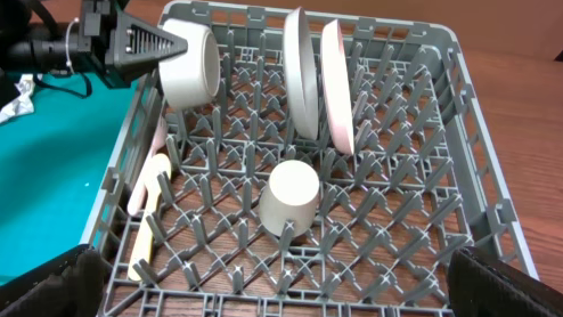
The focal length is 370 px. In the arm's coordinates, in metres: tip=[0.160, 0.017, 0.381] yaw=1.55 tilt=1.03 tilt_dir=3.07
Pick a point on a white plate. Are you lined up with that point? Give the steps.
White plate: at (299, 66)
Where the gripper would land if lowered vertically: below the image
Gap right in the image ≈ 0.042 m
Gap up in the image ≈ 0.276 m
Image right, in the arm's axes = (cos(yaw), sin(yaw)) = (cos(1.55), sin(1.55)) = (0.021, 1.000)
Image up, in the arm's axes = (-sin(yaw), cos(yaw)) = (-1.000, 0.021)
Move = gap right × image right + gap up × image up = 0.042 × (0.021, 1.000) + 0.276 × (-1.000, 0.021) = (-0.275, 0.048) m
Goal = tip + move = (0.160, 0.017) + (-0.275, 0.048) = (-0.115, 0.065) m
Distance to move = √((-0.275)² + 0.048²) = 0.279 m
Lined up (within 0.02 m)? 0.279 ≥ 0.02, so no
